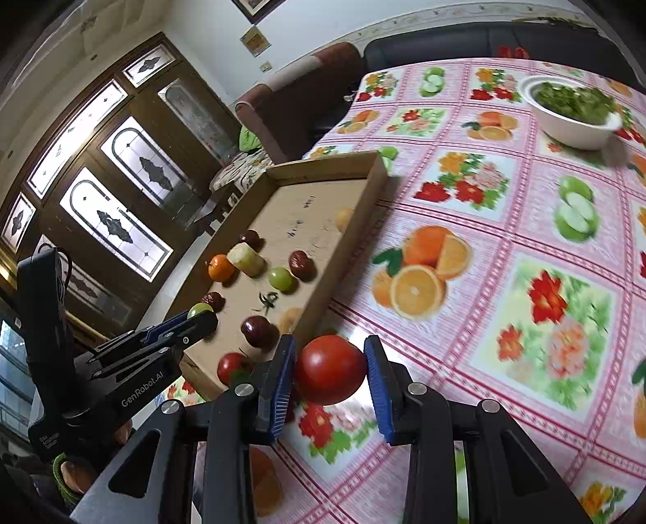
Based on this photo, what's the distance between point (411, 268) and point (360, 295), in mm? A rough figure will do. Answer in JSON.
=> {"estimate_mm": 48}
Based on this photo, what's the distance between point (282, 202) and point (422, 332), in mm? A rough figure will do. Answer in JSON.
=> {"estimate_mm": 270}
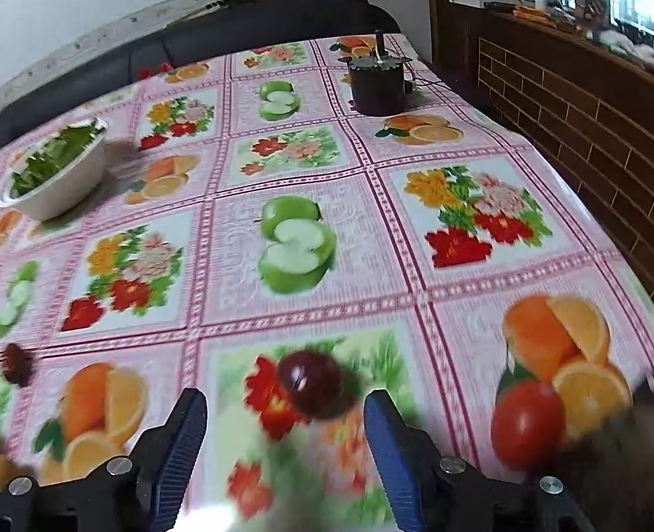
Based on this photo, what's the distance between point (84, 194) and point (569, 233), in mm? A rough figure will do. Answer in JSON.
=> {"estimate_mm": 415}
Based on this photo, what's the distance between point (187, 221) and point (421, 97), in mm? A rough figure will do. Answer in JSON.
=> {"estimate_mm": 289}
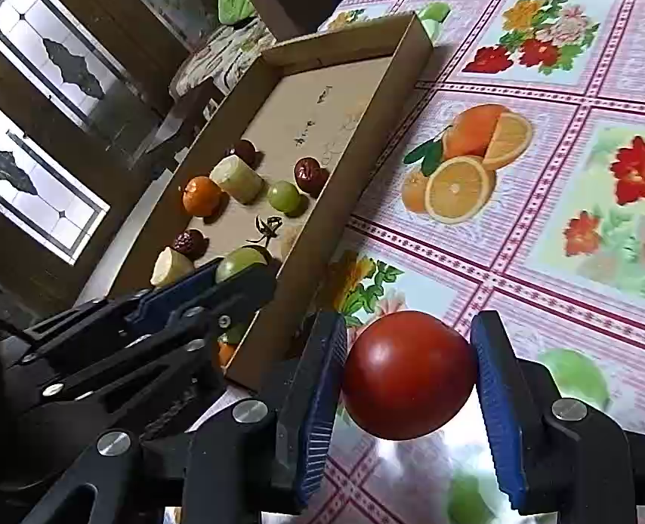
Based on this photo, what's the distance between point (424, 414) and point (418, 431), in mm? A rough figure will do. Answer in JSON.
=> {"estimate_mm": 7}
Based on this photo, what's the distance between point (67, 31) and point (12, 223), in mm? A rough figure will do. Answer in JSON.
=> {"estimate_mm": 1289}
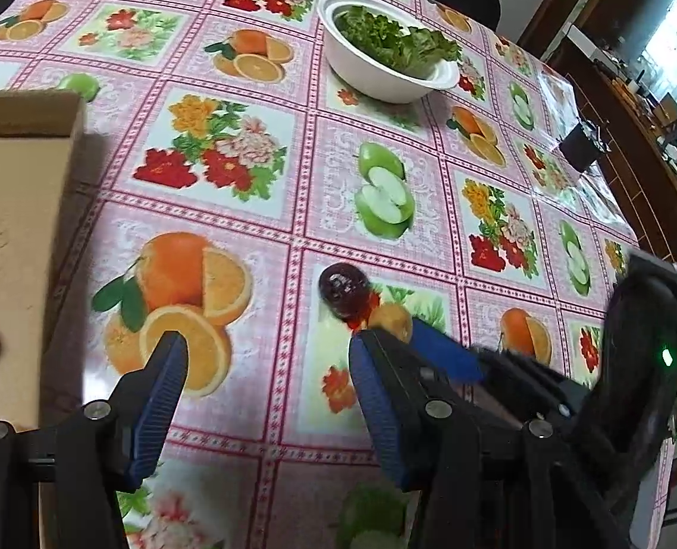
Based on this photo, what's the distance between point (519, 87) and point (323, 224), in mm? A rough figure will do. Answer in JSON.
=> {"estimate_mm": 436}
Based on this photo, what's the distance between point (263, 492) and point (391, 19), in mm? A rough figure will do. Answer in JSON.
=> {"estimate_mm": 416}
